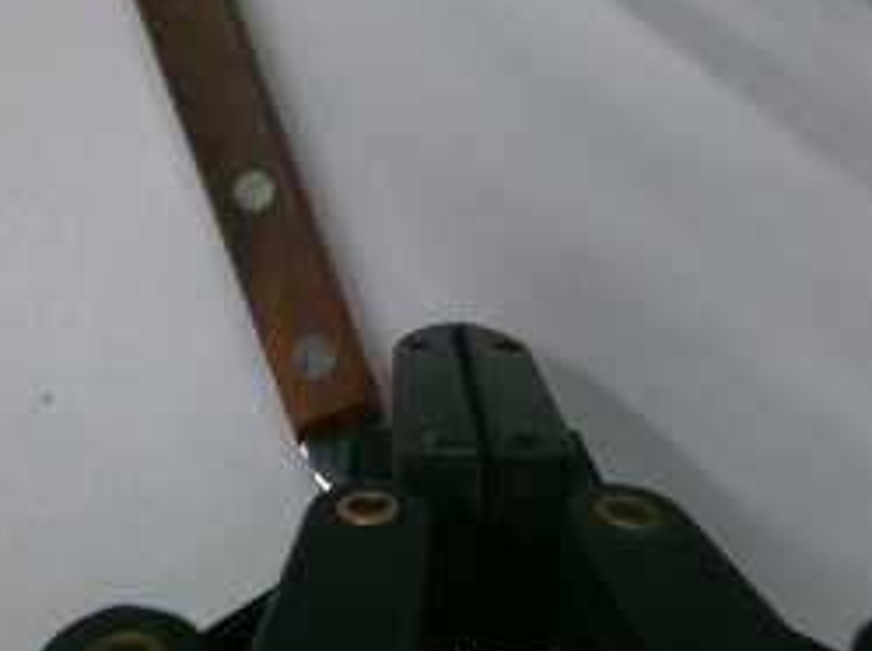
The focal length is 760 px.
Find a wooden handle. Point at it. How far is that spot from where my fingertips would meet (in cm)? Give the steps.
Where the fingertips would meet: at (437, 373), depth: about 11.2 cm
Wooden handle: at (239, 183), depth: about 11.8 cm
Ahead = object depth - fingertip depth = 11.8 - 11.2 = 0.6 cm
Right of the fingertips: about -3.0 cm
Down from the fingertips: about -2.9 cm
Straight-line distance = sqrt(ahead^2 + right^2 + down^2) = sqrt(0.6^2 + (-3.0)^2 + (-2.9)^2) = 4.2 cm
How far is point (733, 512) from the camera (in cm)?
10.9
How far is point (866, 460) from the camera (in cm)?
11.1
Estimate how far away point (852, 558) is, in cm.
10.7
